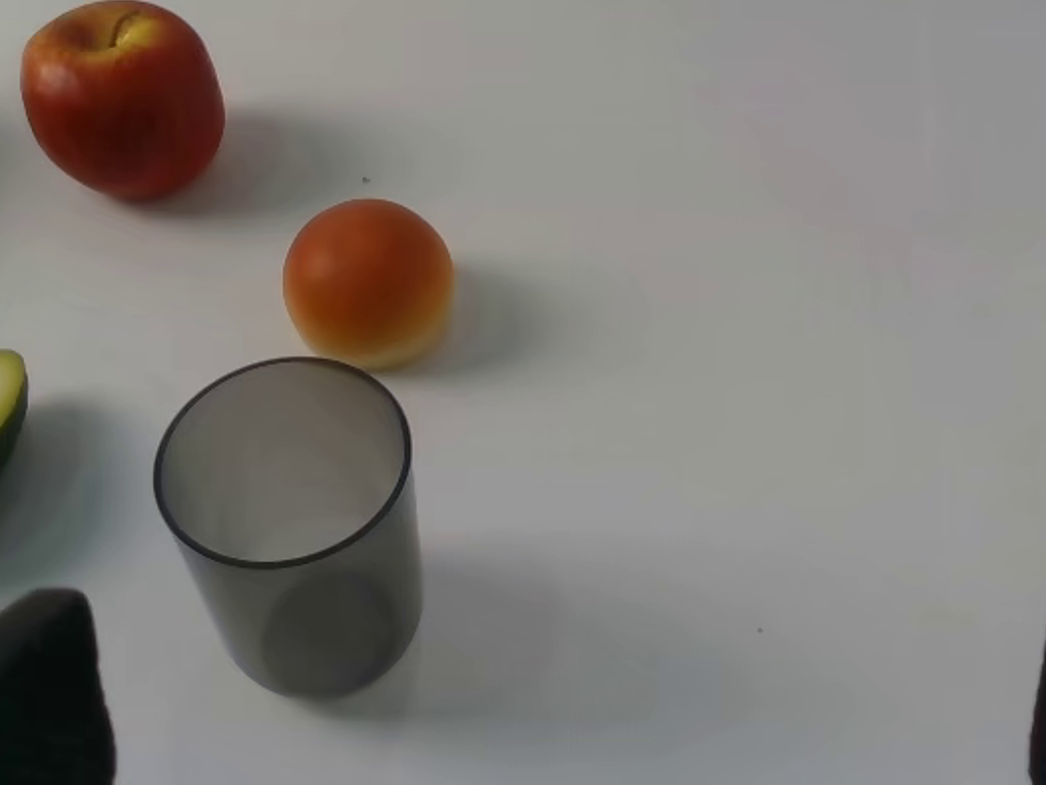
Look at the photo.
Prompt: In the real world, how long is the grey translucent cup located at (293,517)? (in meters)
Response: Best guess, 0.105 m.

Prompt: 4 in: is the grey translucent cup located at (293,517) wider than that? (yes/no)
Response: No.

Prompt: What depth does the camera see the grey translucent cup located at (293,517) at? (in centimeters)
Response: I'd say 39.6 cm.

